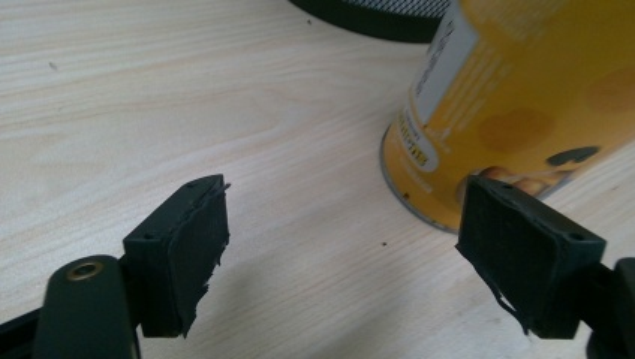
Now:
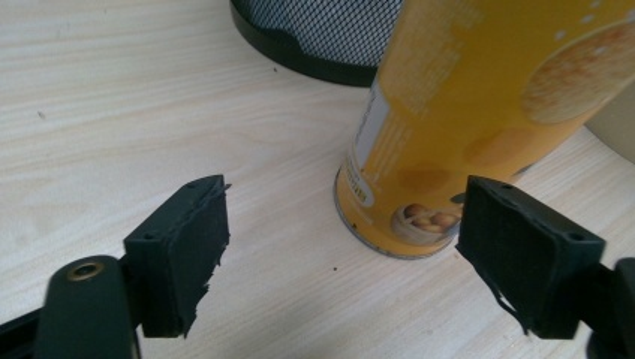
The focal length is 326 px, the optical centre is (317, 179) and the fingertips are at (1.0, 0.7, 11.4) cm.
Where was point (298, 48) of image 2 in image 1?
out of view
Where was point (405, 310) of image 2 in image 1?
[466, 294]
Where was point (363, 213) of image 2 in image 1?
[420, 179]
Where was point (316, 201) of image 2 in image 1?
[360, 166]
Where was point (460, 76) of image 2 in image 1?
out of view
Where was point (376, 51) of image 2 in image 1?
out of view
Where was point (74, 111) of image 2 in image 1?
[88, 62]
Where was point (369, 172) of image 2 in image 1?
[435, 128]
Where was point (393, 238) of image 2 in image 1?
[455, 210]
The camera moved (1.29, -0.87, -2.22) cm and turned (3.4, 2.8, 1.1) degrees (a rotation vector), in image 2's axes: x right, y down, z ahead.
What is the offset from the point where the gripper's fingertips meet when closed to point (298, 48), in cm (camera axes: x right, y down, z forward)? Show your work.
In image 1: out of view, so can't triangulate
Depth ≈ 21.9 cm
Right of the camera = (x − centre x) × depth / focal length = (298 − 317) × 21.9 / 326 = -1.3 cm
Down from the camera = (y − centre y) × depth / focal length = (48 − 179) × 21.9 / 326 = -8.8 cm
From the fingertips = (right, down, depth) − fingertips = (-1.3, -8.8, 21.9) − (1.0, 0.7, 11.4) = (-2.3, -9.5, 10.5) cm
Between the fingers? no
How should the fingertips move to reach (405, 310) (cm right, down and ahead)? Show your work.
In image 1: (466, 294)
Lens distortion: small
With the camera's turn undone = (466, 294) rotated by (-3.4, -2.8, -1.1) degrees = (453, 311)
Parallax in x = 453 − 405 = 48 px
Pixels from centre = 453 − 317 = 136 px
Depth = (focal length × move right − pixels from centre × move ahead) / parallax = (326 × 1.29 − 136 × (-2.22)) / 48 = (420.54 − (-301.92)) / 48 = 722.46 / 48 = 15.1 cm
Right of the camera = (x − centre x) × depth / focal length = (405 − 317) × 15.1 / 326 = 4.1 cm
Down from the camera = (y − centre y) × depth / focal length = (310 − 179) × 15.1 / 326 = 6.1 cm
From the fingertips = (right, down, depth) − fingertips = (4.1, 6.1, 15.1) − (1.0, 0.7, 11.4) = (3.1, 5.4, 3.7) cm
Between the fingers? no
